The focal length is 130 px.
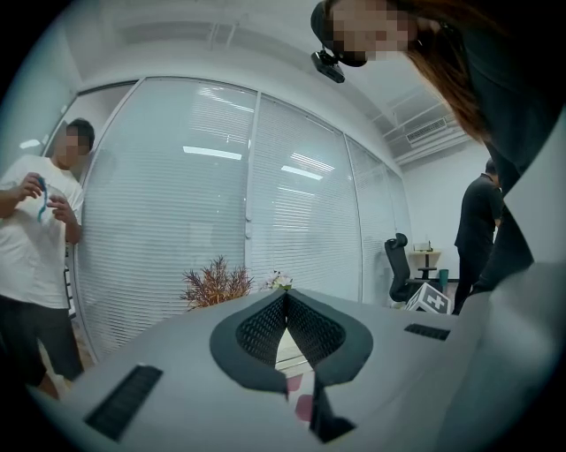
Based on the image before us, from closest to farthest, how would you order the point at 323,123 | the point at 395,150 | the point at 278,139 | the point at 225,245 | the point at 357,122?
the point at 225,245 < the point at 278,139 < the point at 323,123 < the point at 357,122 < the point at 395,150

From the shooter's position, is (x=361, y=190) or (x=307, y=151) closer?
(x=307, y=151)

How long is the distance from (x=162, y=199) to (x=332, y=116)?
1935 millimetres

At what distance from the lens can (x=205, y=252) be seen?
0.617 m

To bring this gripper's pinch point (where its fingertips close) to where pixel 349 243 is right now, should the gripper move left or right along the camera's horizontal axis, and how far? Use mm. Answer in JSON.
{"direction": "right", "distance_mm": 578}

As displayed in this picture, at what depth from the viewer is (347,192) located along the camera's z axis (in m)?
1.194

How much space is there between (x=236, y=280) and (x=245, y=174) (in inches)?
24.15

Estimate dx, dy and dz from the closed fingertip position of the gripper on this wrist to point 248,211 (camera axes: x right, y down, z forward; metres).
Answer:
(-0.212, -0.132, 0.622)

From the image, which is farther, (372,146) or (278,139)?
(372,146)

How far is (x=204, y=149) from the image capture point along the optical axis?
0.657 m

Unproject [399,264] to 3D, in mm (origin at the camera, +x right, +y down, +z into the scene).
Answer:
(1278, 436, 1183)

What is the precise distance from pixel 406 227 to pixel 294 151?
2617 millimetres

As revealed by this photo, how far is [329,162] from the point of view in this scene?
3.725ft

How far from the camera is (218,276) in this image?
411 mm

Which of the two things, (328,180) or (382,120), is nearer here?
(328,180)

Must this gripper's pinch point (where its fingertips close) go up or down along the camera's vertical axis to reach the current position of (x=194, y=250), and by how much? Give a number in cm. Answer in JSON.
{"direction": "down", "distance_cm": 7.2}

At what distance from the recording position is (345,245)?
108.2cm

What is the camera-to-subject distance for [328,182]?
108.7cm

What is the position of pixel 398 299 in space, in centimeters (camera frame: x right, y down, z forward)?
(123.1, 80.6, 106.6)

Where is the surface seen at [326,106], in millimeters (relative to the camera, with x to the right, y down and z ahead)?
(552, -1553, 1348)

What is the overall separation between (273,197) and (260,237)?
27.0cm

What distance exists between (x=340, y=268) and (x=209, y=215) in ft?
3.346

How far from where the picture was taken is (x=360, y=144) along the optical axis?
1.527 meters

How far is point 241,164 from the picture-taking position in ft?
2.491

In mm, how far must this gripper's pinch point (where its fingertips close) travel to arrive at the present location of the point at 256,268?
663

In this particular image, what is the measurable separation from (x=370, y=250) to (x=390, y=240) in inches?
12.17

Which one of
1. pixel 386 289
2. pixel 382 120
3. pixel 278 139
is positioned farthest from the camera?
pixel 382 120
